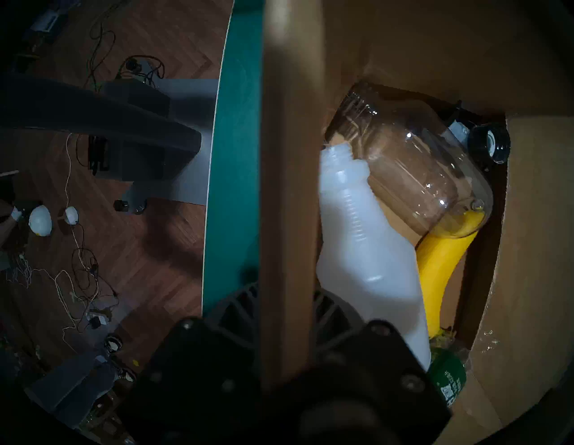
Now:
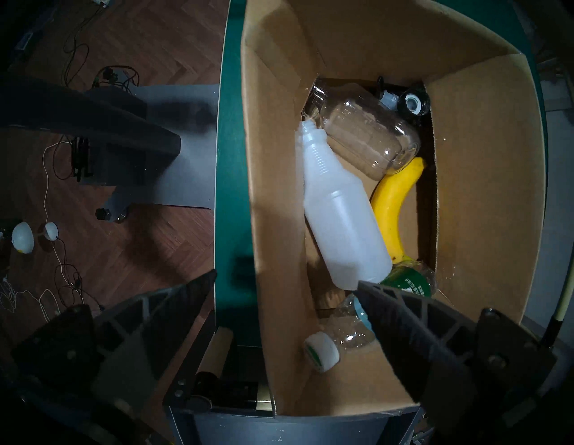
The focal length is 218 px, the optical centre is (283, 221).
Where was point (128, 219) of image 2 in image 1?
[145, 211]
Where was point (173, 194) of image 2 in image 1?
[191, 192]
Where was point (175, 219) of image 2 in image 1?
[191, 216]
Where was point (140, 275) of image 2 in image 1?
[154, 268]
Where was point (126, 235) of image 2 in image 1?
[143, 227]
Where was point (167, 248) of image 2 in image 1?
[182, 244]
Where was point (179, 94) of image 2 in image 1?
[202, 90]
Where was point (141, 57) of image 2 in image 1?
[167, 48]
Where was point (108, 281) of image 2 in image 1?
[123, 270]
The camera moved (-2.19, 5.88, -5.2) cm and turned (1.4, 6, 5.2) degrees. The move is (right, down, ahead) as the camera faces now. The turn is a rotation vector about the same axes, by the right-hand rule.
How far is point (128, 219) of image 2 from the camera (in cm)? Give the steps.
Match in image 1: (145, 211)
Lens distortion: too large to triangulate
Depth by eye ≈ 107.5 cm
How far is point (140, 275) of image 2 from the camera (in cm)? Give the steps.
Match in image 1: (154, 268)
Lens distortion: too large to triangulate
Depth by eye ≈ 113.0 cm
